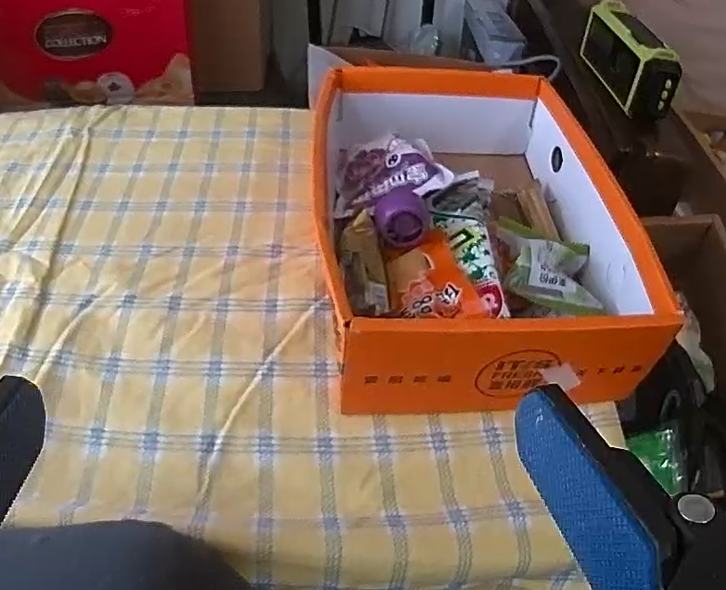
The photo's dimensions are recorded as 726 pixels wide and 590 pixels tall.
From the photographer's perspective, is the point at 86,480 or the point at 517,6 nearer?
the point at 86,480

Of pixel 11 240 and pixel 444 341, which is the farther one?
pixel 11 240

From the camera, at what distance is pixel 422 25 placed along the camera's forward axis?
3.422 ft

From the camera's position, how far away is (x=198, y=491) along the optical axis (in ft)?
0.845

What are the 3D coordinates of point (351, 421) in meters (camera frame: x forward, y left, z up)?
(0.295, 0.005, -0.066)

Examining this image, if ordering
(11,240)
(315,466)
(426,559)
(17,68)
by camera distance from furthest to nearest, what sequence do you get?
(17,68), (11,240), (315,466), (426,559)

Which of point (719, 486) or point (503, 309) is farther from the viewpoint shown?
point (719, 486)

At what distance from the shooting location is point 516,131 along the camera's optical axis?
0.447m

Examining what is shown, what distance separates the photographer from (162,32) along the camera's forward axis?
0.661 metres

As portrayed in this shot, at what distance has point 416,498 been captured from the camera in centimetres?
26.8

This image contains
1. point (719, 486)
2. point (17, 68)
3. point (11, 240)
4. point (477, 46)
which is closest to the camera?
point (11, 240)

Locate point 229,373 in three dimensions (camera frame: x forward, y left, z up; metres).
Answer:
(0.306, 0.072, -0.044)

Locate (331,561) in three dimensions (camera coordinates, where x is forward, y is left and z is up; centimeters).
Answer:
(23.4, 1.0, -11.8)

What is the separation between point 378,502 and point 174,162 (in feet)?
1.005

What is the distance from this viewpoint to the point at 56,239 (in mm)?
358

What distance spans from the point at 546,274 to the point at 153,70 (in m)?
0.622

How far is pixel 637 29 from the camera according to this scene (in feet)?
1.847

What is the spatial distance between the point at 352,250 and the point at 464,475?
0.434ft

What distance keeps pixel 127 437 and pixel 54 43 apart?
63.0 cm

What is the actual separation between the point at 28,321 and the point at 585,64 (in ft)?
2.275

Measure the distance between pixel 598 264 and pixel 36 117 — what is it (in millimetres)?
492

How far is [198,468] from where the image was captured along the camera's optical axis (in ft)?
0.872

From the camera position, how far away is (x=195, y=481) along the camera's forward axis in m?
0.261
